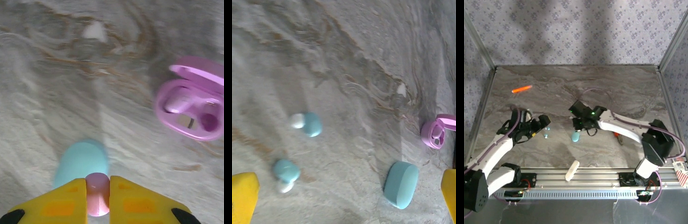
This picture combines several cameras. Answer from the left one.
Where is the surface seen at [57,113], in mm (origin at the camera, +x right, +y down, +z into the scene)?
(-53, 1, 186)

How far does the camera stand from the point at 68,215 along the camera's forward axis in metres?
0.060

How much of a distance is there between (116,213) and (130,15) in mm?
166

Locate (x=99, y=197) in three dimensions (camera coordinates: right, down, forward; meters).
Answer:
(-0.006, 0.039, 0.088)

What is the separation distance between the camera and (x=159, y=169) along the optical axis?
180 mm

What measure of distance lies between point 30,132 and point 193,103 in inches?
5.94

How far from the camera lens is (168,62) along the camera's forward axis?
17.5 cm

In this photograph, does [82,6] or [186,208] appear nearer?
[186,208]

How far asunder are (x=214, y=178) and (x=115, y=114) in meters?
0.104

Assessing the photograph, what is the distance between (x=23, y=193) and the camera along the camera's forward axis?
7.58 inches

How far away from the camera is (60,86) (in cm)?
18.4

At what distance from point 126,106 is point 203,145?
0.075 meters

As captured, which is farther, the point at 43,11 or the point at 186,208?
the point at 43,11

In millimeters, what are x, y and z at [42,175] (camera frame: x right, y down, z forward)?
(-71, 64, 190)

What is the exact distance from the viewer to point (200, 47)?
173 mm

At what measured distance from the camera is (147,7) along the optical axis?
17.5 cm

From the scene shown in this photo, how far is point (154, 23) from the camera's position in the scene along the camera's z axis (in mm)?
175

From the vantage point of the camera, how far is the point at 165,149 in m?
0.179

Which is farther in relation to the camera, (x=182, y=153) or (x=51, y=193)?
(x=182, y=153)

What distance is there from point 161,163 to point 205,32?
0.119 m
